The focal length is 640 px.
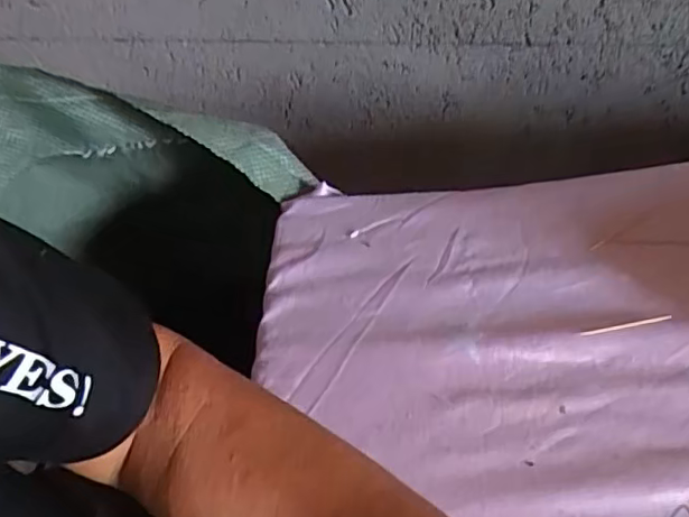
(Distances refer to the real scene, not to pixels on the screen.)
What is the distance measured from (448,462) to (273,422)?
0.344ft

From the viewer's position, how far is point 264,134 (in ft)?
1.725

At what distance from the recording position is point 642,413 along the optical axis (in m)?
0.357

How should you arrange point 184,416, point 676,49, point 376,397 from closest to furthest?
point 184,416 → point 376,397 → point 676,49

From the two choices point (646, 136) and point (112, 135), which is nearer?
point (112, 135)

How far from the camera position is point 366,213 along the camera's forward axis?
49.1 centimetres

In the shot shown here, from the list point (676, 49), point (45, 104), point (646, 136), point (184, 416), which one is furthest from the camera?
point (646, 136)

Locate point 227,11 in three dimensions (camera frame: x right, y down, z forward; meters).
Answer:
(-0.132, -0.282, 0.746)

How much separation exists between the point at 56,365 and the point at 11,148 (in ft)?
1.005

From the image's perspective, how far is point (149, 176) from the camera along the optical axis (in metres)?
0.591

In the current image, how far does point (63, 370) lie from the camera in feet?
0.888

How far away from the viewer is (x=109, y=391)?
0.301 metres

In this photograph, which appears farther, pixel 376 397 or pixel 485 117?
pixel 485 117

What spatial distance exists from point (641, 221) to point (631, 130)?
0.394m

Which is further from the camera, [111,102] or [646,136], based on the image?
[646,136]

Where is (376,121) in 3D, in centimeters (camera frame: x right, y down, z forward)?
(4.3, -17.6, 82.7)

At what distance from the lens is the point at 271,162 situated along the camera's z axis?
520mm

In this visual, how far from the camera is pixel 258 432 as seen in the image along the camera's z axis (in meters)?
0.310

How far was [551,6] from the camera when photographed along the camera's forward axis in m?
0.689

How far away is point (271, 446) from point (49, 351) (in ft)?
0.353

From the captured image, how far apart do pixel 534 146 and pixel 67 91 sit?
57.8 centimetres

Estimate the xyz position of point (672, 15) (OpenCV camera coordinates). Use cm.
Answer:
(36.1, -26.7, 68.8)

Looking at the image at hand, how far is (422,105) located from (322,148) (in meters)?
0.152
